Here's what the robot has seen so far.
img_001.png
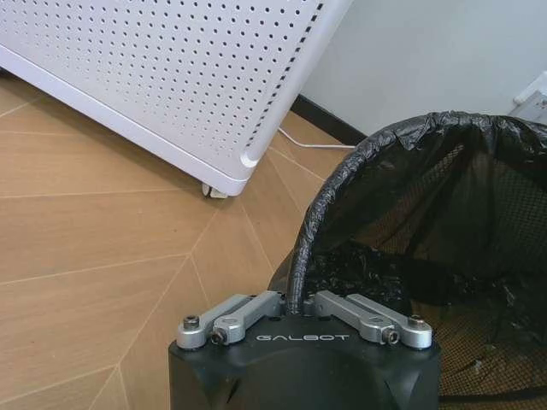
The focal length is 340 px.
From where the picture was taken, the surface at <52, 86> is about 562 mm away.
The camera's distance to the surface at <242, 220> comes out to 672 mm.
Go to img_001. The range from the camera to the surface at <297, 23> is 405 mm.
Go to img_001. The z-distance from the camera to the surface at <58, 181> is 546 mm.
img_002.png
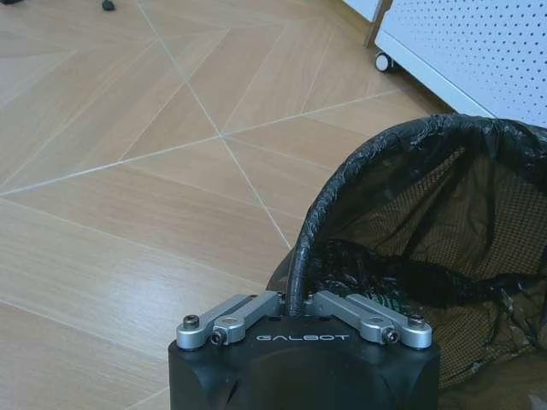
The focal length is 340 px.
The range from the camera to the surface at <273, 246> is 564 mm.
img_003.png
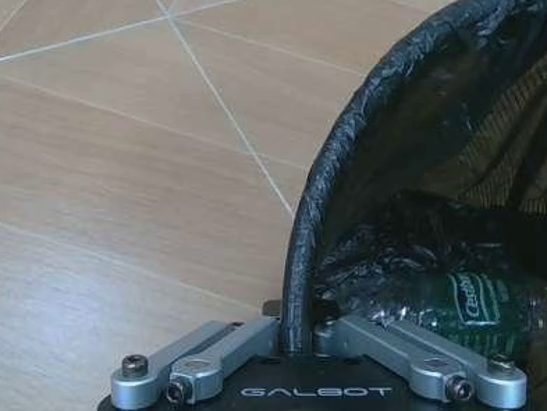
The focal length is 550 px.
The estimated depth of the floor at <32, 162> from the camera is 479 mm.
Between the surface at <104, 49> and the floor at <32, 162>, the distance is 151 mm.
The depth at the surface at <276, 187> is 500 mm.
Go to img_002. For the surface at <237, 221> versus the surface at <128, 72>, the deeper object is the surface at <128, 72>.
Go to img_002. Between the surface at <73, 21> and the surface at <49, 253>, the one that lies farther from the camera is the surface at <73, 21>.
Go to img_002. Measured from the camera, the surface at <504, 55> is 643 mm away.
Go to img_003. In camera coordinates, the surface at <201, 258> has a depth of 456 mm.
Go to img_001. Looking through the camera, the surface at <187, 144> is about 561 mm away.
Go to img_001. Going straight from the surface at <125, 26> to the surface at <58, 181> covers 269 mm.
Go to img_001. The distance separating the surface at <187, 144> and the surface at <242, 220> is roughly 190 mm.
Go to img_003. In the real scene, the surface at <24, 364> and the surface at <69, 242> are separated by 99 mm, point to point.
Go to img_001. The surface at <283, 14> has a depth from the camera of 403 mm.
